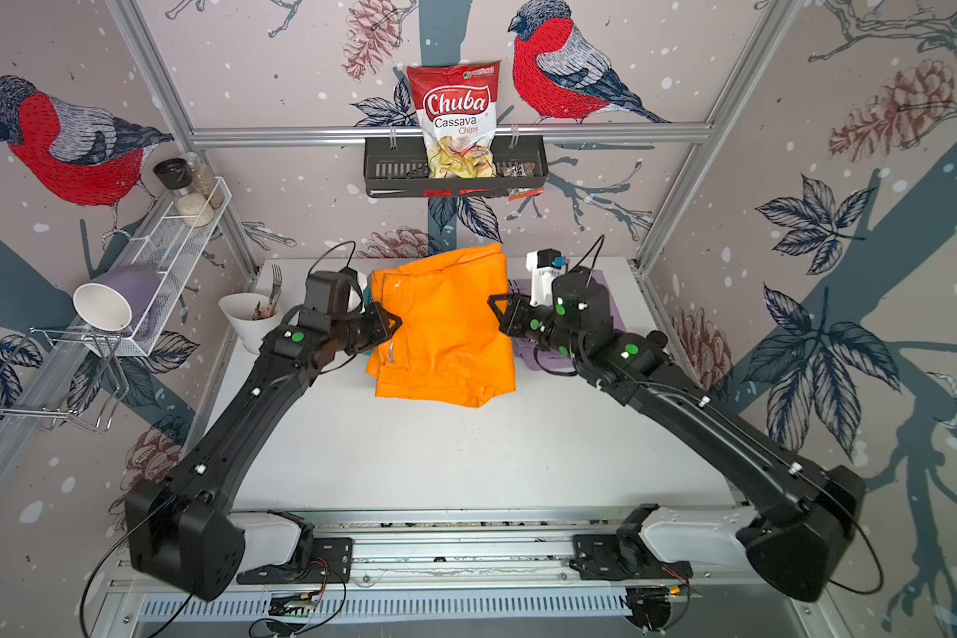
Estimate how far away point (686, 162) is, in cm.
101.8
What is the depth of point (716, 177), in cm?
99.5
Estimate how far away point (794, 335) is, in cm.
76.6
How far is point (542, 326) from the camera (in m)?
0.61
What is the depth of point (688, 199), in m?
1.06
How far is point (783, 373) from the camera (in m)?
0.80
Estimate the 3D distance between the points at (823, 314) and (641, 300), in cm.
45.9
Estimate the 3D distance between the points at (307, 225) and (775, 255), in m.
1.09
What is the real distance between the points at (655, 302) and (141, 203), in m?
1.33
